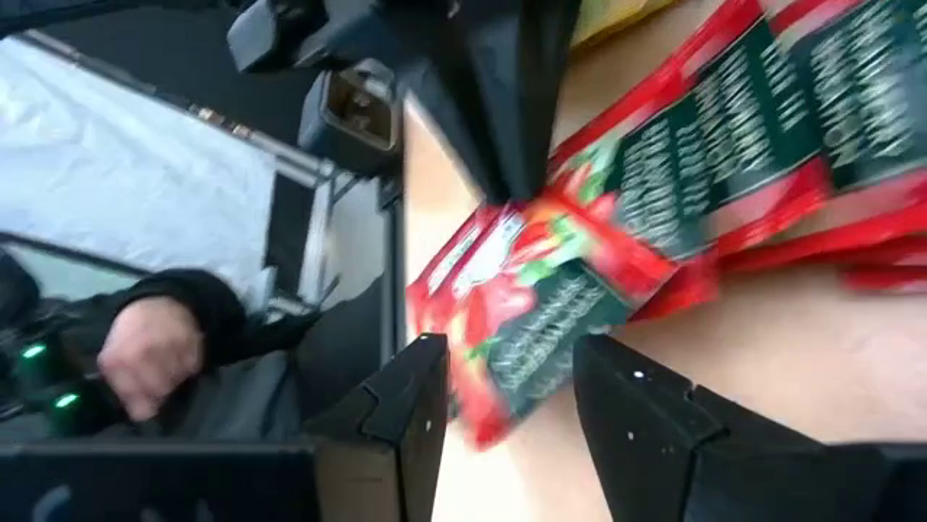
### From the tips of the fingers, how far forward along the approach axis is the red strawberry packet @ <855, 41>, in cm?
about 0.7 cm

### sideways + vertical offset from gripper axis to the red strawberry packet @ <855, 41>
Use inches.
right by 2.6 in, then up by 2.5 in

